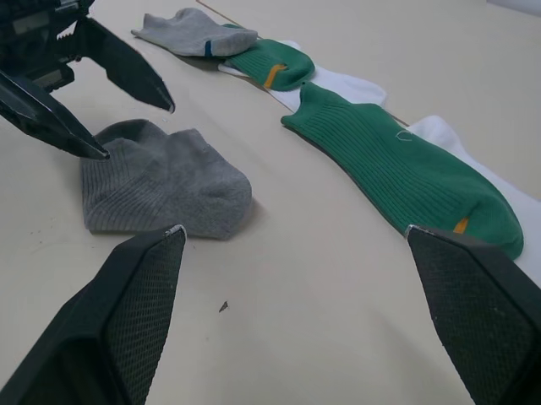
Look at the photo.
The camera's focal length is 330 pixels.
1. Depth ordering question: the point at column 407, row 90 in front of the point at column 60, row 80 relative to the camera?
no
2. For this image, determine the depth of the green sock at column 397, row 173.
9.2 inches
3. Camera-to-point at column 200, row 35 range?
15.9 inches
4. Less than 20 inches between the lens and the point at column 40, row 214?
yes
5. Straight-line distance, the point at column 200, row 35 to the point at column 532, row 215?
15.2 inches
